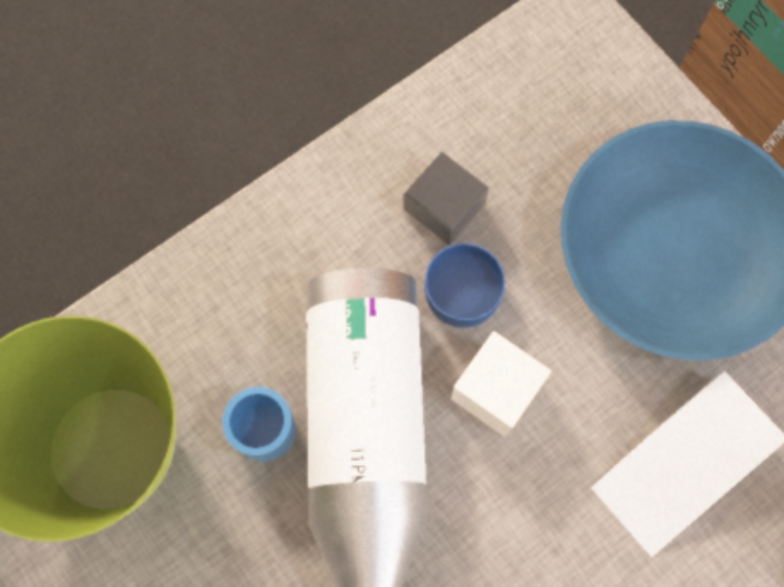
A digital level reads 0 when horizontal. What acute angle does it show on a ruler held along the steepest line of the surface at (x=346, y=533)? Around 32°
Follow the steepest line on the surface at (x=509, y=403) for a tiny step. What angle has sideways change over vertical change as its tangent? Around 90°
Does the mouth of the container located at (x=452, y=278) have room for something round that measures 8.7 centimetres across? No
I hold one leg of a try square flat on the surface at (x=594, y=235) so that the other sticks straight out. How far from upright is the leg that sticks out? Around 32°
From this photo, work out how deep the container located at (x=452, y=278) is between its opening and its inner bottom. Around 1.4 centimetres
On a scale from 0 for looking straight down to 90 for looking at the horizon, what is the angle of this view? Around 16°
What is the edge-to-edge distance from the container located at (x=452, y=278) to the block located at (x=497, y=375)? Around 1.2 centimetres
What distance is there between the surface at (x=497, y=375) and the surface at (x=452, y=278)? Around 6.9 centimetres
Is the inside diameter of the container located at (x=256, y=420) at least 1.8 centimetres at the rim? Yes
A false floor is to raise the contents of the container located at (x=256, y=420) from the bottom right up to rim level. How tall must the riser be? Around 2.8 centimetres
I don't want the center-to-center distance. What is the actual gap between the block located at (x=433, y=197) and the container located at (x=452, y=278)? Around 0.5 centimetres
